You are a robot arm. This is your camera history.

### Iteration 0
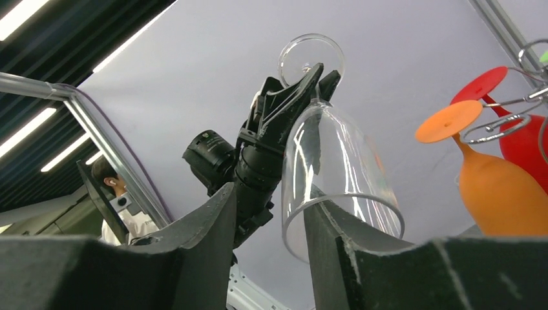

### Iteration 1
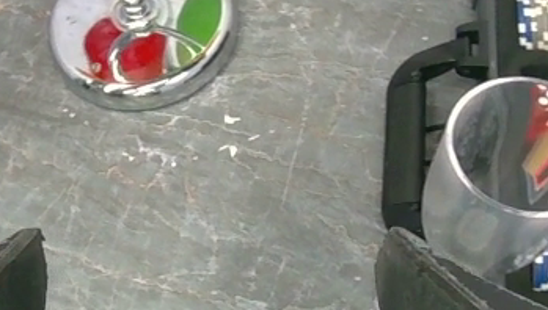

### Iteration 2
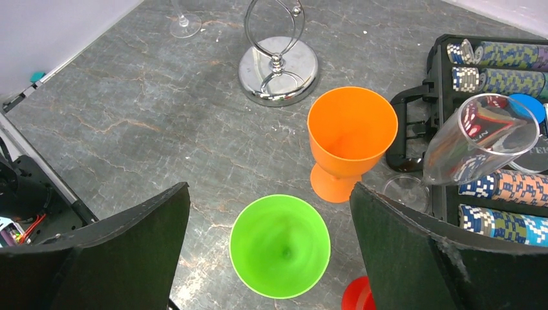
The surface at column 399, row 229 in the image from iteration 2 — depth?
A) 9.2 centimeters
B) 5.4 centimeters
A
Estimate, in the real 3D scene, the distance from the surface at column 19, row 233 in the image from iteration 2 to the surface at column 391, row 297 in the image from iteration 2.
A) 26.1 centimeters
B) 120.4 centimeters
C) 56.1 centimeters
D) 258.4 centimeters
C
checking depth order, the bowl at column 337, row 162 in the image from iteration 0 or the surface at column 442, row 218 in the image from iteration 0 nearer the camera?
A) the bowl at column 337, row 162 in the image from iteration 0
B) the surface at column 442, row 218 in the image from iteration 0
A
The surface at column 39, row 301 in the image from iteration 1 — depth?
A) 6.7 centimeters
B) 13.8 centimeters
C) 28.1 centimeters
B
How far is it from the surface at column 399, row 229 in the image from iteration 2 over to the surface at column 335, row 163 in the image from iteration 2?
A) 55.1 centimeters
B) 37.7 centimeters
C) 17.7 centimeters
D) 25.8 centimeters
C
